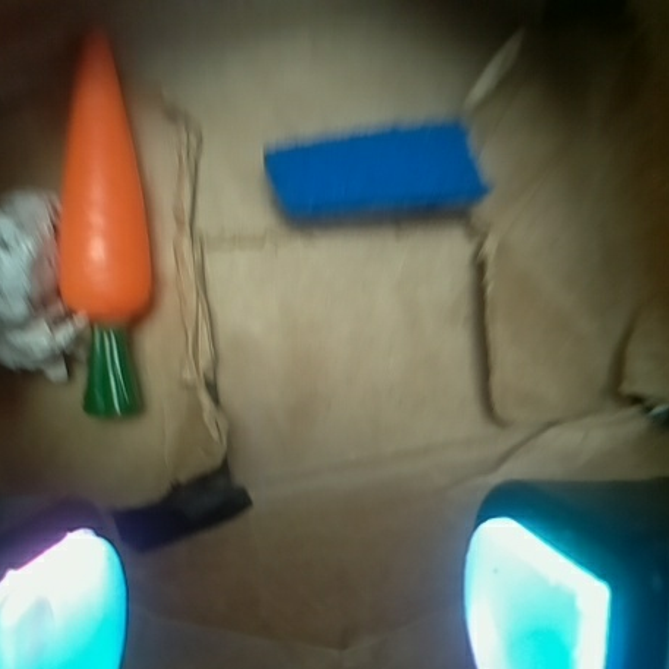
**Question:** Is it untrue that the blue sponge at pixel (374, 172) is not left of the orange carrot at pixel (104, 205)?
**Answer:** No.

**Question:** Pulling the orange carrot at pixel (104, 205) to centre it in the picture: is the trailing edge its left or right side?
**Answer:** Left.

